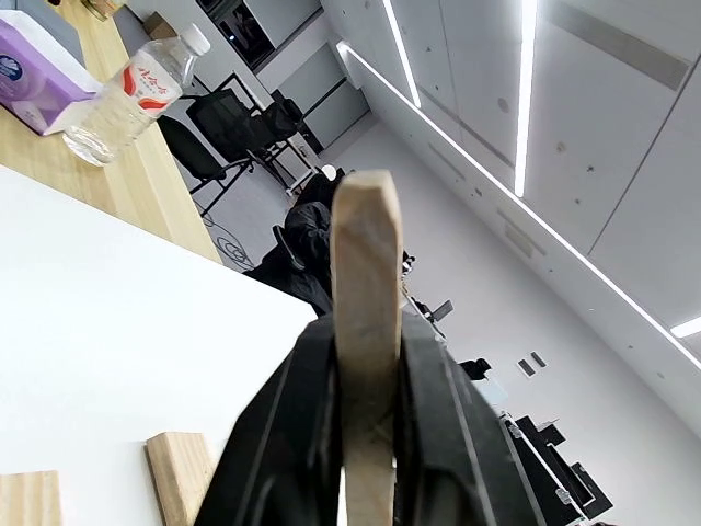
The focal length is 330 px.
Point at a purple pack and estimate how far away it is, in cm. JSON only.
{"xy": [47, 88], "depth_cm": 37.7}
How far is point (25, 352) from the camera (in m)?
0.222
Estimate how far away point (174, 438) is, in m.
0.250
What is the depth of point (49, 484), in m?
0.176
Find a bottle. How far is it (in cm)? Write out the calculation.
Position in the image: (133, 99)
Opposite edges: (77, 155), (200, 32)
Size in the image = √((200 − 77)² + (155 − 32)²) = 174 px
Physical size ≈ 22.7 cm
Distance = focal length × physical size ÷ size in the image = 330 × 22.7 ÷ 174 = 43.1 cm
